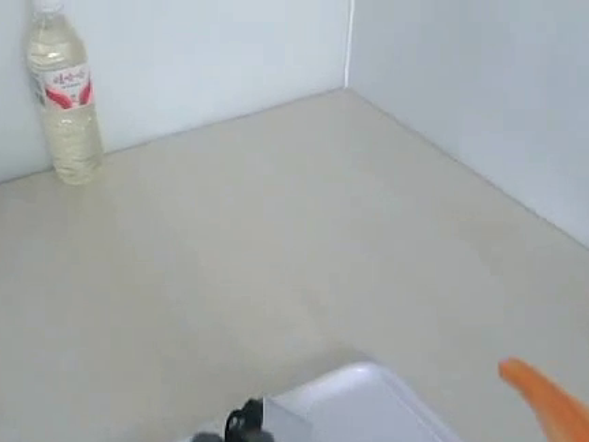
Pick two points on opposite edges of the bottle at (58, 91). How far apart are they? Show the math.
Actual size ≈ 6.2 cm
Endpoints: (37, 96), (92, 85)
Size in pixels = sqrt((92 - 37)^2 + (96 - 85)^2) = 56 px
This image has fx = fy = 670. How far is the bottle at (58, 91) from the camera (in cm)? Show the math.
Distance from the camera = focal length * actual size / size in pixels = 670 * 6.2 / 56 = 74.2 cm
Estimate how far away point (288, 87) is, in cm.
94.9
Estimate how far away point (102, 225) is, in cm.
77.0
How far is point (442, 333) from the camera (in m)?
0.622
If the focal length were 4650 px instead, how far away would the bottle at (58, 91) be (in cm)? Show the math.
Distance from the camera = focal length * actual size / size in pixels = 4650 * 6.2 / 56 = 514.8 cm
